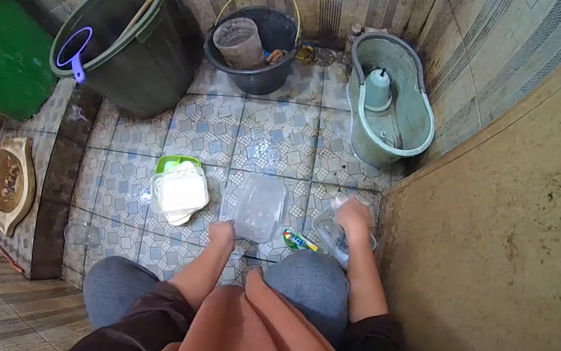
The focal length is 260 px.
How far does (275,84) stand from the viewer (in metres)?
0.85

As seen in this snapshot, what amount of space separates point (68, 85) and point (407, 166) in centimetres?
124.8

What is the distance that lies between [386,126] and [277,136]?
36.5cm

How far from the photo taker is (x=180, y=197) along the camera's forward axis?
70.4 cm

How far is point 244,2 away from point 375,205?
76.2 centimetres

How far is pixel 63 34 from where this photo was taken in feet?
1.73

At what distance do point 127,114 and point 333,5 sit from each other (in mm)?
839

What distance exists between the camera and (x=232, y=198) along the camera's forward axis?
0.76 m

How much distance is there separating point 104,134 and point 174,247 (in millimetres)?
551

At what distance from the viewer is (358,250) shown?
439mm

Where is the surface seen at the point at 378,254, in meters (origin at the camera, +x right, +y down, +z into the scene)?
(0.258, 0.201, 0.622)

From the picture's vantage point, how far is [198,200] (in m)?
0.69

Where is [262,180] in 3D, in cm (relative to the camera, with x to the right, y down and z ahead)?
(-5.3, 1.5, 77.2)

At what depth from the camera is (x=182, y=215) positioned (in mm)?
730

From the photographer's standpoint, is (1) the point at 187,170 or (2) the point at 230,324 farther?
(1) the point at 187,170

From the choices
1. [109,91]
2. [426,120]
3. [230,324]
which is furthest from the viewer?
[109,91]

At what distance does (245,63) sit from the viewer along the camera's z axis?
0.75 metres

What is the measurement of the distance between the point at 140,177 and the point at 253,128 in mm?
423

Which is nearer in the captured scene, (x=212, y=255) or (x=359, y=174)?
(x=212, y=255)

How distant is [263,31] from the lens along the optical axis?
2.626 feet

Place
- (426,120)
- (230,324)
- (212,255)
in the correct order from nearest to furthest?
(230,324)
(212,255)
(426,120)

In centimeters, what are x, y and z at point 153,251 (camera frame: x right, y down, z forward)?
(-40.4, 24.7, 75.0)

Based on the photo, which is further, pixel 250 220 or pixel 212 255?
pixel 250 220
